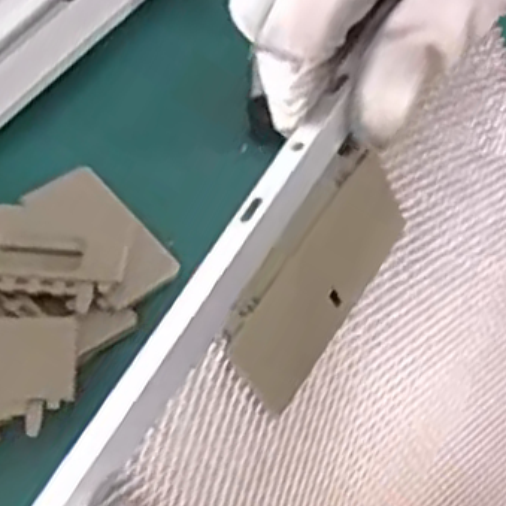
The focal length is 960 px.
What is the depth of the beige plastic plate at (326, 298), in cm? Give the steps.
Endpoints: (385, 172), (244, 380)
Actual size ≈ 8.2 cm
Size in pixels = sqrt((385 - 244)^2 + (380 - 172)^2) = 251 px
Depth = focal length * actual size / size in pixels = 960 * 8.2 / 251 = 31.4 cm
